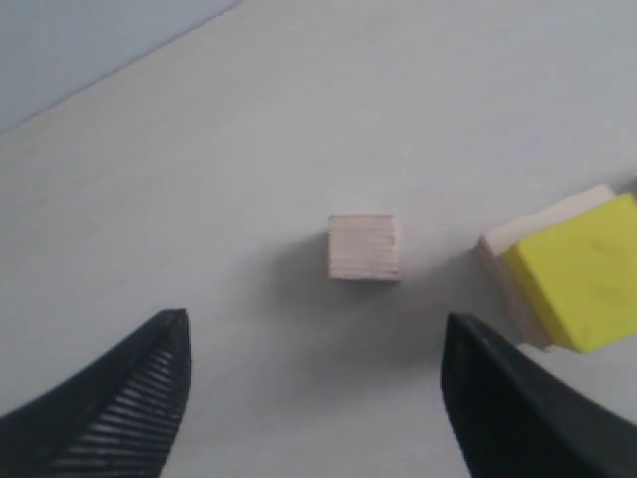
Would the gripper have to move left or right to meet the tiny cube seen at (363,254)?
Right

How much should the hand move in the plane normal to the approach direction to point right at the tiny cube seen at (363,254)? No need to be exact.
0.03 m right, then 0.08 m down

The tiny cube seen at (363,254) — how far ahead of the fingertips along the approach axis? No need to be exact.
0.22 m

